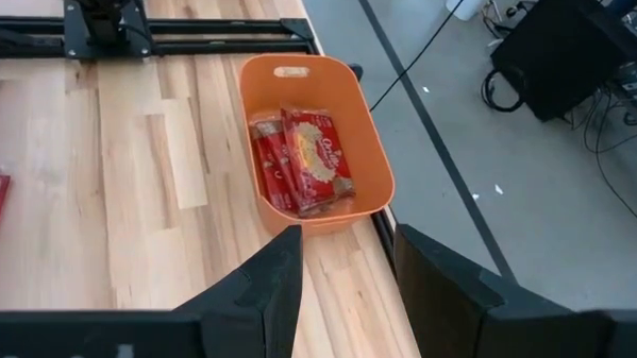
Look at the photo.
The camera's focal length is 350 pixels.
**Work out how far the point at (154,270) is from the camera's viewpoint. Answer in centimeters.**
45.7 centimeters

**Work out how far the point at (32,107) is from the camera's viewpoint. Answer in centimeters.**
51.5 centimeters

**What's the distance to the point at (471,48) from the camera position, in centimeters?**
251.8 centimeters

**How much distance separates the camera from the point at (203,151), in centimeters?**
55.8 centimeters

